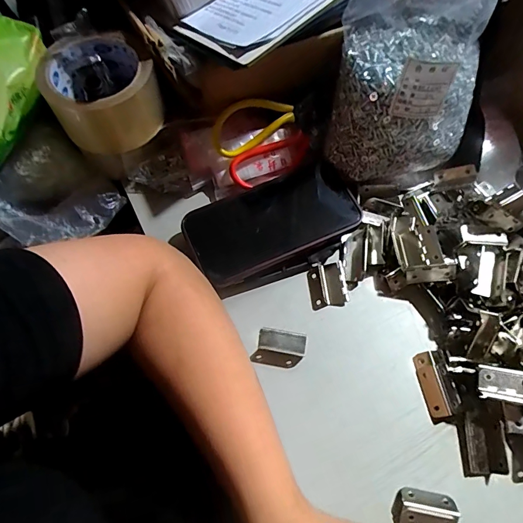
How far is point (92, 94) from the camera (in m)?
0.322
